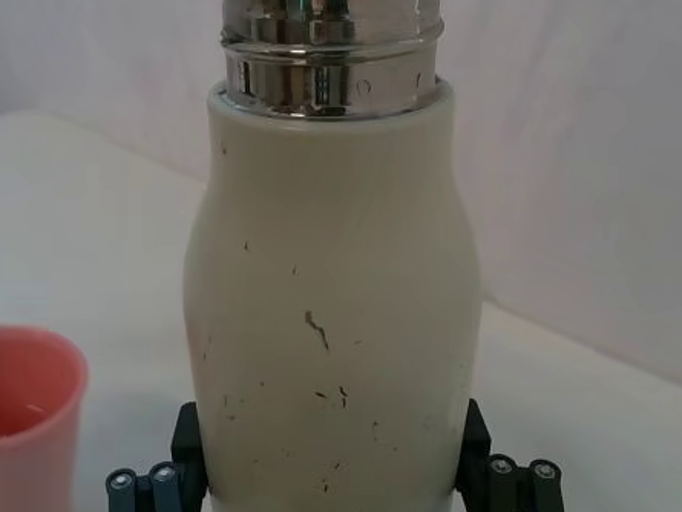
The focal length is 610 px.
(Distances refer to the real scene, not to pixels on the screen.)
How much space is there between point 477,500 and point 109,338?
299mm

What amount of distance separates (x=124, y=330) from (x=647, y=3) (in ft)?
1.308

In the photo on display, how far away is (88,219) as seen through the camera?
1.690 feet

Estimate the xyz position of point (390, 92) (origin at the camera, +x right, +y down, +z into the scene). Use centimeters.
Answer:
(0.8, -2.8, 10.1)

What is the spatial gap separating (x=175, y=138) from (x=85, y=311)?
26.4cm

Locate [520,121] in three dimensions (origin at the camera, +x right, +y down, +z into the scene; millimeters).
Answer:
(131, -99, 446)

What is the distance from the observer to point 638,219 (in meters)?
0.434

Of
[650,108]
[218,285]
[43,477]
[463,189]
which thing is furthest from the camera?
[463,189]

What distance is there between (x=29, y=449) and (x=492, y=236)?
0.374 metres

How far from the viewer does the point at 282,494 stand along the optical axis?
0.136 meters

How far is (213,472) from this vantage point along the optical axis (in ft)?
0.481

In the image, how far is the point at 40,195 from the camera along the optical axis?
537mm

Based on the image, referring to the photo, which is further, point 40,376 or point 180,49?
point 180,49

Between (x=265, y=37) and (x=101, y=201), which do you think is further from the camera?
(x=101, y=201)

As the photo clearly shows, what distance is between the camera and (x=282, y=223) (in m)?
0.107

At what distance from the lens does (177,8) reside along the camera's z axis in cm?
55.0

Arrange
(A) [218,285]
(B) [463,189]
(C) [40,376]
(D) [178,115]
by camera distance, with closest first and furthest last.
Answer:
(A) [218,285]
(C) [40,376]
(B) [463,189]
(D) [178,115]

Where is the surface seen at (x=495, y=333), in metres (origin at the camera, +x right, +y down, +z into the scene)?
(0.120, 0.060, 0.481)

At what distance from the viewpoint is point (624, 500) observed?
35.4 centimetres

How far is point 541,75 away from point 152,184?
38.0 centimetres

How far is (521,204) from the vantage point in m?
0.469

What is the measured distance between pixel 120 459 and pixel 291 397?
8.86 inches
